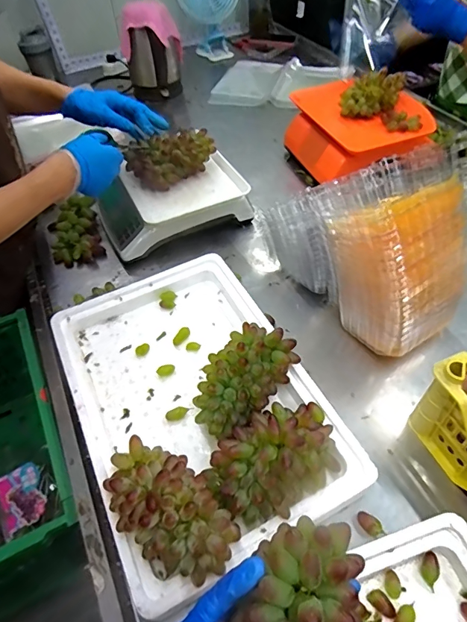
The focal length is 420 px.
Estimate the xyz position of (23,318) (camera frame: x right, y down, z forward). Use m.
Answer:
(-0.348, 0.012, 0.690)

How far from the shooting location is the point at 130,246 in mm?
762

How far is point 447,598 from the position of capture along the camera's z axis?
0.427 metres

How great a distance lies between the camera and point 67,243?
2.616 feet

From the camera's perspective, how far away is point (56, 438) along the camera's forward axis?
56.8 centimetres

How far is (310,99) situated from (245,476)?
807 mm

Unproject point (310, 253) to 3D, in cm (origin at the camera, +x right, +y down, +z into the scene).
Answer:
(12.0, -9.0, 64.8)

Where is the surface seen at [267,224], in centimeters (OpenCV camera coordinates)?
(5.7, -14.5, 69.9)

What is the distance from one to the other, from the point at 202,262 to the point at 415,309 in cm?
34.7

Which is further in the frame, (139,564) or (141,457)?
(141,457)

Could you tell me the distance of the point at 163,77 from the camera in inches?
44.77

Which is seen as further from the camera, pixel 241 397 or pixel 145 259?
pixel 145 259

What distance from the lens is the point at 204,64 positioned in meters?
1.329

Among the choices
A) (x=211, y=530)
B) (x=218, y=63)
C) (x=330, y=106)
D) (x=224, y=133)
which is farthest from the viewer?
(x=218, y=63)

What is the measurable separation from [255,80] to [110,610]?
1.434 metres

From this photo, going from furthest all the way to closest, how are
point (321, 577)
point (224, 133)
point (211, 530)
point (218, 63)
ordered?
point (218, 63)
point (224, 133)
point (211, 530)
point (321, 577)

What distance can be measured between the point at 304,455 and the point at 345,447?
0.068 metres

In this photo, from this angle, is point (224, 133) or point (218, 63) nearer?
point (224, 133)

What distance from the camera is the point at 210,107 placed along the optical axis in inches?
45.92

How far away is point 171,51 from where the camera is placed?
1.107 metres

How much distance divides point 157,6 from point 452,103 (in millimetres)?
802

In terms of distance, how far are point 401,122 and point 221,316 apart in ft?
1.807

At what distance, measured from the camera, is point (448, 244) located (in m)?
0.544
